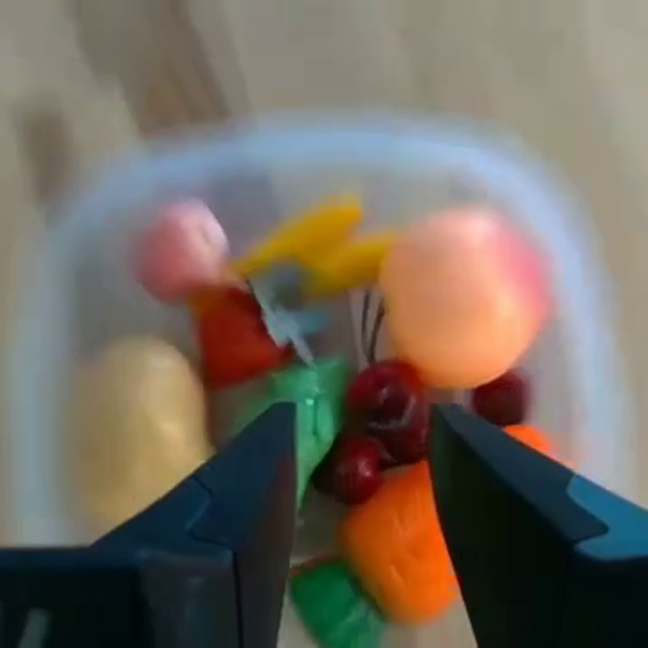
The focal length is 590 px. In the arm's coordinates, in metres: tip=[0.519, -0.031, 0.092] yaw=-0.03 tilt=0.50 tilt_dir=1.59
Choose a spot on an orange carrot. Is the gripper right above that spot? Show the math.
Orange carrot: pixel (395, 548)
Spot straight below the gripper: (348, 419)
Gap right in the image ≈ 0.012 m
Gap up in the image ≈ -0.036 m
Image right, in the arm's axes = (cos(yaw), sin(yaw)) = (cos(-0.03), sin(-0.03)) = (1.000, -0.030)
Image up, in the arm's axes = (-sin(yaw), cos(yaw)) = (0.030, 1.000)
Move = gap right * image right + gap up * image up = 0.012 * (1.000, -0.030) + (-0.036) * (0.030, 1.000) = (0.011, -0.036) m
Target = tip + move = (0.519, -0.031) + (0.011, -0.036) = (0.530, -0.067) m
Distance to move = sqrt(0.011^2 + (-0.036)^2) = 0.038 m
Lined up (within 0.02 m)? 0.038 >= 0.02, so no
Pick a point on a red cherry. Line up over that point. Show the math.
Red cherry: pixel (346, 477)
Spot straight below the gripper: (348, 419)
Gap right in the image ≈ -0.001 m
Gap up in the image ≈ -0.017 m
Image right, in the arm's axes = (cos(yaw), sin(yaw)) = (cos(-0.03), sin(-0.03)) = (1.000, -0.030)
Image up, in the arm's axes = (-sin(yaw), cos(yaw)) = (0.030, 1.000)
Move = gap right * image right + gap up * image up = -0.001 * (1.000, -0.030) + (-0.017) * (0.030, 1.000) = (-0.002, -0.017) m
Target = tip + move = (0.519, -0.031) + (-0.002, -0.017) = (0.517, -0.048) m
Distance to move = sqrt((-0.002)^2 + (-0.017)^2) = 0.017 m
Lined up to begin with (within 0.02 m)? 0.017 < 0.02, so yes
